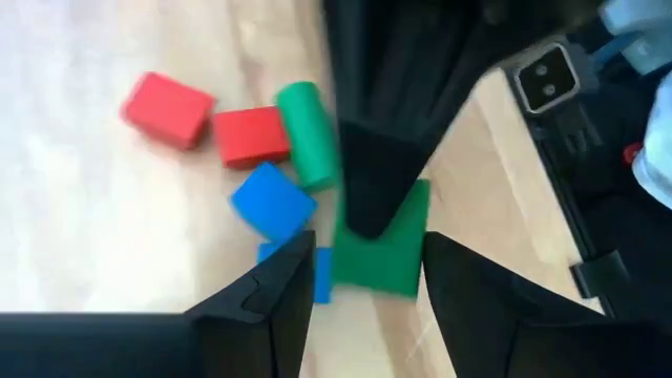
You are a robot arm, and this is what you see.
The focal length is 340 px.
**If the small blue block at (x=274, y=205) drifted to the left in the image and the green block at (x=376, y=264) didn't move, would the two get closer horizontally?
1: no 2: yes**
1

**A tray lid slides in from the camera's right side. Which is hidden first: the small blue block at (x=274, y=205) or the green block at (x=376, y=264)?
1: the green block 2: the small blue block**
1

